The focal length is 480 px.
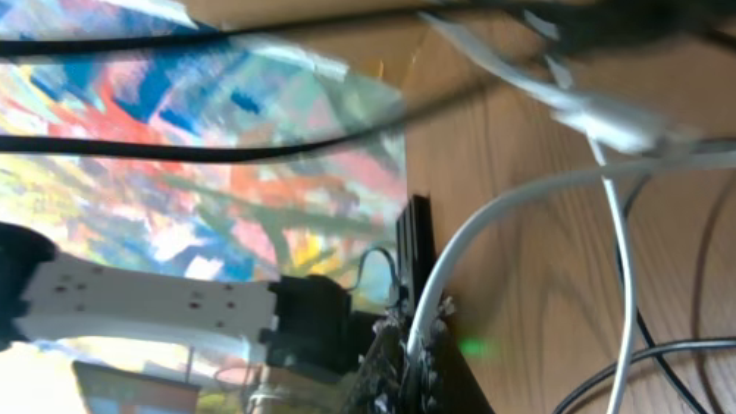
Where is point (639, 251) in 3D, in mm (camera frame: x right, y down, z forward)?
(157, 26, 264)

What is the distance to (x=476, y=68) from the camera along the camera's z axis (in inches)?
22.18

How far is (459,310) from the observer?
1.512ft

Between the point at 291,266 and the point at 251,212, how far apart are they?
0.213 meters

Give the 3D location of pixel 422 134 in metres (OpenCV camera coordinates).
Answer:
(0.082, -0.108, 0.702)

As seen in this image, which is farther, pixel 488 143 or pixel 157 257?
pixel 157 257

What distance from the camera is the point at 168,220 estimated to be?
124.3cm

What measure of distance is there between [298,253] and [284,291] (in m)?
0.870

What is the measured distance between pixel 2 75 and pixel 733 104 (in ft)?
3.825

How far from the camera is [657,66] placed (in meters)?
0.281

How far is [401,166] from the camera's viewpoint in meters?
1.093

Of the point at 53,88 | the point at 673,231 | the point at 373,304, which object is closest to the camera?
the point at 673,231

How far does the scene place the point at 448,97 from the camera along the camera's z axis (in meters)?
0.630

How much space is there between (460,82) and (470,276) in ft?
0.889

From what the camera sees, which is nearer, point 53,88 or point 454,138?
point 454,138

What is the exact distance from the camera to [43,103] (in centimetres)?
99.6

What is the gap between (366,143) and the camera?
1055 millimetres

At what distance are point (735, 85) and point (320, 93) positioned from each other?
0.803 metres

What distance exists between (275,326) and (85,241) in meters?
1.112

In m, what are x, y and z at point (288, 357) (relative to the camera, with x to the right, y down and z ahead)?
(-0.069, 0.132, 0.426)

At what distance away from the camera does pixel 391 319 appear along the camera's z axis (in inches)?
20.34

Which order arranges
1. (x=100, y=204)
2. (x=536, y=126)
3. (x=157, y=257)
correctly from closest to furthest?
(x=536, y=126), (x=100, y=204), (x=157, y=257)

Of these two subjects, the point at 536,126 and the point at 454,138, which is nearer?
the point at 536,126
